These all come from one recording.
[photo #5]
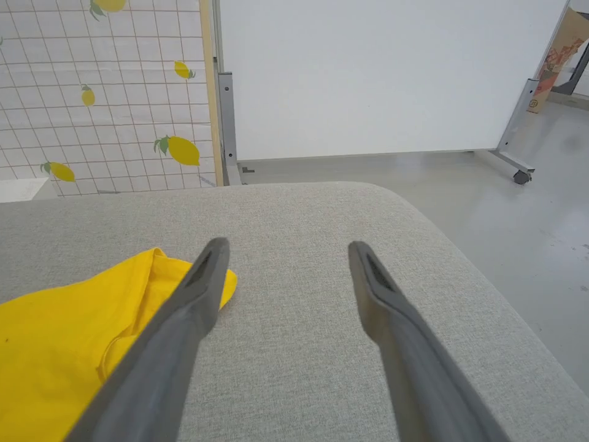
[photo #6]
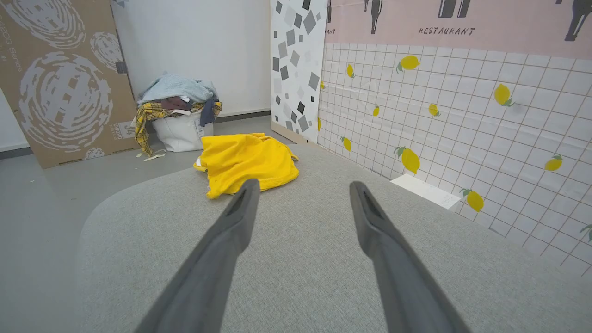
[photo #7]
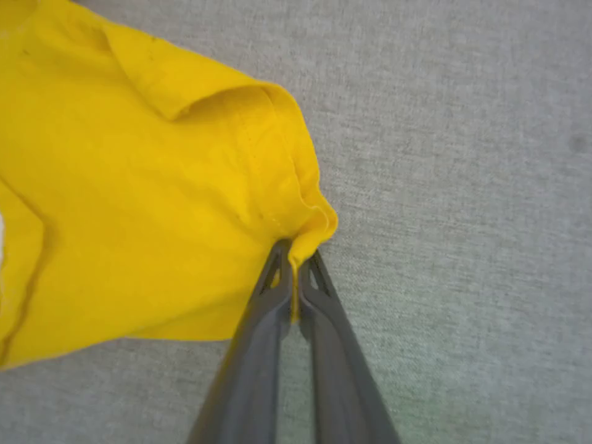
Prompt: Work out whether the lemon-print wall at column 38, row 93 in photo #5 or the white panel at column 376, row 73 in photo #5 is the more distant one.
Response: the white panel

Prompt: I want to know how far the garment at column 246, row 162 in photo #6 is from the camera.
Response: around 39.3 centimeters

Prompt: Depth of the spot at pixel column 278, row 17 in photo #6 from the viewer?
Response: around 133.5 centimeters

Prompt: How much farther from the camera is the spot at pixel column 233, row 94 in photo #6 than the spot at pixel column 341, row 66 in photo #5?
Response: 90.9 centimeters

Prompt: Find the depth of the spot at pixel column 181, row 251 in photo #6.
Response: around 28.8 centimeters

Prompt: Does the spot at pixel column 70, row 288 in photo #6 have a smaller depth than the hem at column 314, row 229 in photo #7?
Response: no

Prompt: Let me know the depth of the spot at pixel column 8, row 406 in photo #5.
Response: around 16.9 centimeters

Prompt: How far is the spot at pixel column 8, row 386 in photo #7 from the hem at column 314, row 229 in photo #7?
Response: around 11.5 centimeters

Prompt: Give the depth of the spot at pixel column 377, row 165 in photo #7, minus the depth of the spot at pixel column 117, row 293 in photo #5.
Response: -13.2 centimeters

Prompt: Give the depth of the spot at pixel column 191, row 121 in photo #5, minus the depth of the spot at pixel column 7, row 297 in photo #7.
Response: 68.4 centimeters

